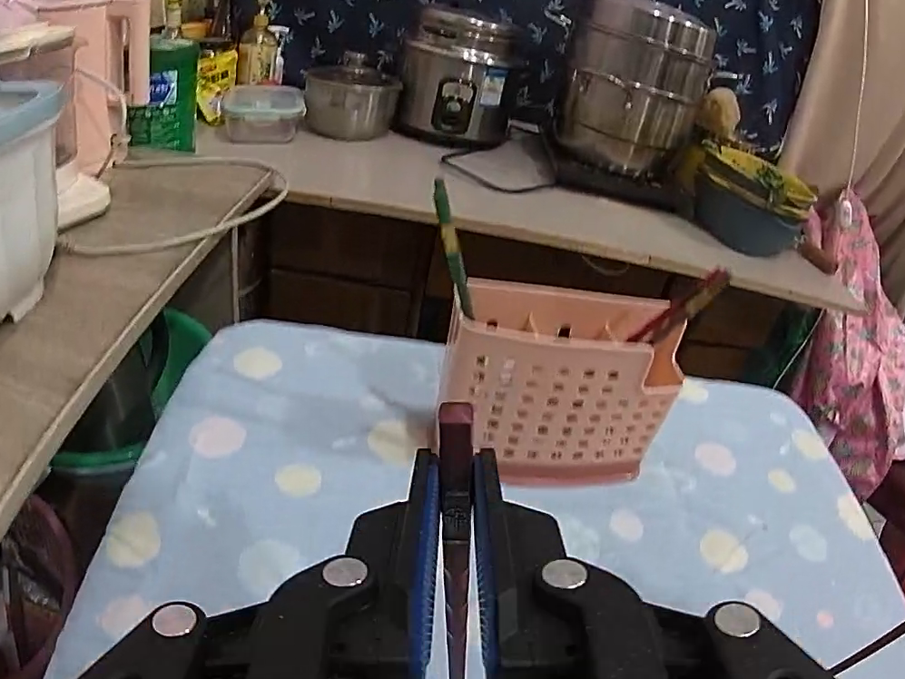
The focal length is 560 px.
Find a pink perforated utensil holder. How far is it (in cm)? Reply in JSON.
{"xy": [572, 403], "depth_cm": 39.5}
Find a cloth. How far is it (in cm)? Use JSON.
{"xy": [290, 428], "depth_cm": 44.1}
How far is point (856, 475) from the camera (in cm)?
94.2
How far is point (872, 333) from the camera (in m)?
0.933
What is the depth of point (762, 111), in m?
1.106
